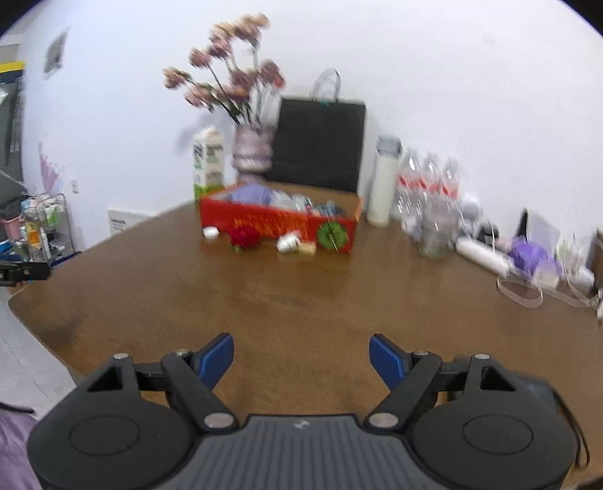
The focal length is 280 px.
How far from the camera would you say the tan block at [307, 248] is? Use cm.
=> 51.5 cm
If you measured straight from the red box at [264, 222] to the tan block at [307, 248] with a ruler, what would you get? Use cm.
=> 10.1 cm
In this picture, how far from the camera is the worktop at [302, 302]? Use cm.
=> 37.5 cm
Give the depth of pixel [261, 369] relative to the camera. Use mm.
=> 264 mm
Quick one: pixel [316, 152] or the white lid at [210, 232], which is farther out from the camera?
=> pixel [316, 152]
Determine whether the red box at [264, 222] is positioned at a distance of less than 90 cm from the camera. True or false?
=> true
